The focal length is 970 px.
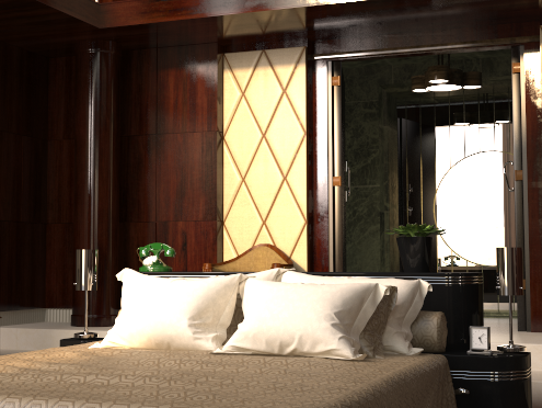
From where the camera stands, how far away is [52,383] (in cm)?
258

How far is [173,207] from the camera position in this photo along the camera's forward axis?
665cm

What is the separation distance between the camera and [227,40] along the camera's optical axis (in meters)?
6.55

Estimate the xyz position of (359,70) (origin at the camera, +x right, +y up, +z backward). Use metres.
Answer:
(0.73, 1.10, -8.02)

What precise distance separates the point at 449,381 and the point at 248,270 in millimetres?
2964

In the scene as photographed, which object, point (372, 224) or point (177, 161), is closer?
point (177, 161)

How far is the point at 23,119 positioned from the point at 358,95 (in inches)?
109

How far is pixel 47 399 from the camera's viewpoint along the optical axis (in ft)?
7.58

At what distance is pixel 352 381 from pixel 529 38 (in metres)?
4.02

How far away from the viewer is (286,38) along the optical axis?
653cm

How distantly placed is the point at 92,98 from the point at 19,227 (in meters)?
1.04

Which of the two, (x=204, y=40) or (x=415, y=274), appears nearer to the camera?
(x=415, y=274)

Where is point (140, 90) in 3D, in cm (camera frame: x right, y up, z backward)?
(-92, 80, -679)

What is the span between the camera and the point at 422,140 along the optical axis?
8.14 metres

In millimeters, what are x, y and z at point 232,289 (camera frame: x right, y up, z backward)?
(-141, -309, -3545)

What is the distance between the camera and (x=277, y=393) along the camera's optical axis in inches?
95.0

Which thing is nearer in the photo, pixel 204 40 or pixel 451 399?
pixel 451 399

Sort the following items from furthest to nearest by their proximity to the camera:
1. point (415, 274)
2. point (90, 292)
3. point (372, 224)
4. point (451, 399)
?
point (372, 224) → point (90, 292) → point (415, 274) → point (451, 399)

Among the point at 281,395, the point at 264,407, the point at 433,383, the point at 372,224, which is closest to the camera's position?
the point at 264,407

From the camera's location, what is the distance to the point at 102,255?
6.45m

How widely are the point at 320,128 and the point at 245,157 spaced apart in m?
0.54

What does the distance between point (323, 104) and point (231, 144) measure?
68cm

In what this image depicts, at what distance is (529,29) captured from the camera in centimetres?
614
